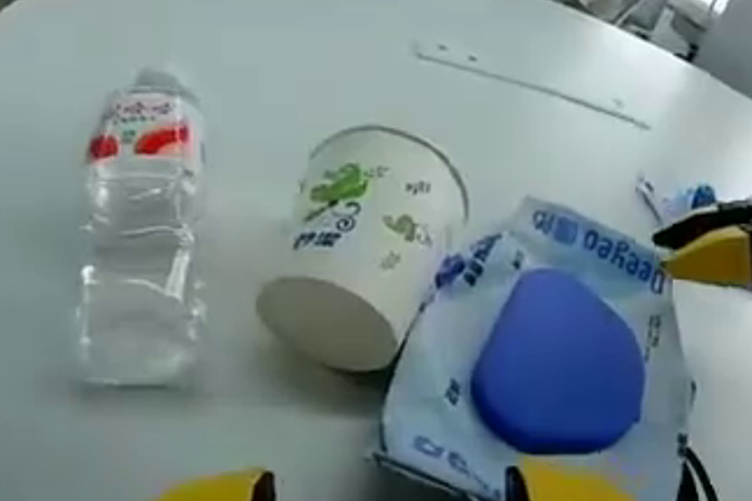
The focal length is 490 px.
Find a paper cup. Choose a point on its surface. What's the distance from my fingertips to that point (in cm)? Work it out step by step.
Where the fingertips would meet: at (381, 446), depth: about 12.4 cm
Paper cup: at (382, 203), depth: about 17.2 cm
Ahead = object depth - fingertip depth = 17.2 - 12.4 = 4.8 cm
Right of the fingertips: about 0.0 cm
Down from the fingertips: about -6.9 cm
Distance = sqrt(ahead^2 + right^2 + down^2) = sqrt(4.8^2 + 0.0^2 + (-6.9)^2) = 8.4 cm
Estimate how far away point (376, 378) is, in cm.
19.0
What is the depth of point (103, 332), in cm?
16.0
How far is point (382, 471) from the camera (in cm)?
16.3
